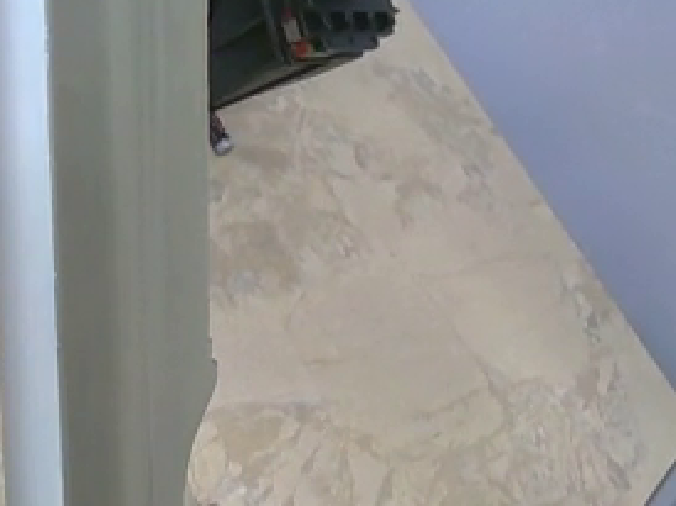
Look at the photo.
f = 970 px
Q: Depth-wise, which is further back, the remote control @ (92, 225) or the spot at pixel (280, 282)?
A: spot at pixel (280, 282)
Q: Is the spot at pixel (166, 499) nearer the camera than the spot at pixel (351, 435) is? (Y/N)
A: Y
Q: Say the depth of the spot at pixel (43, 440). I need it in cm. A rough figure will do.
A: 9
Q: Please report the distance between the lens and the spot at pixel (94, 117). I need it in cm. A rough figure will do.
A: 9
Q: Would you say the spot at pixel (72, 55) sits under 17 centimeters away from the camera? (Y/N)
A: Y
